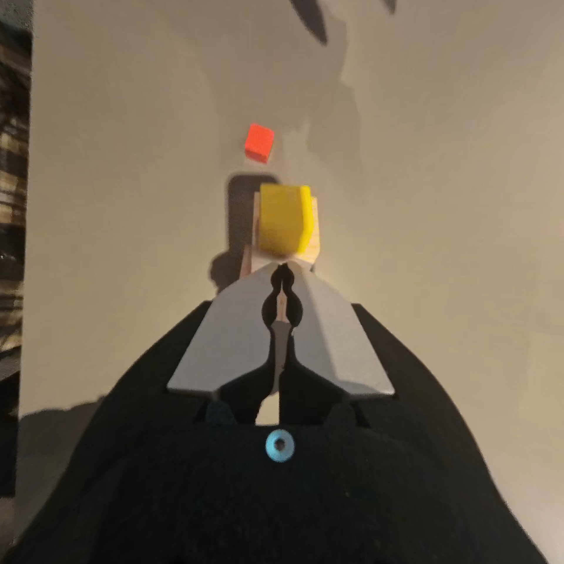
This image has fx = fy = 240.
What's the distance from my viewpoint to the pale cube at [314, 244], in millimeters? 140
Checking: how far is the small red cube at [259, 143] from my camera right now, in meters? 0.203
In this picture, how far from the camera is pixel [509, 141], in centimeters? 22.9
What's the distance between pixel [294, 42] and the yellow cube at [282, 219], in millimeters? 204
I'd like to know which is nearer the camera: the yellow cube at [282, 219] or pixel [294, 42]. yellow cube at [282, 219]
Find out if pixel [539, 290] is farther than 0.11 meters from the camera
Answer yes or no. Yes
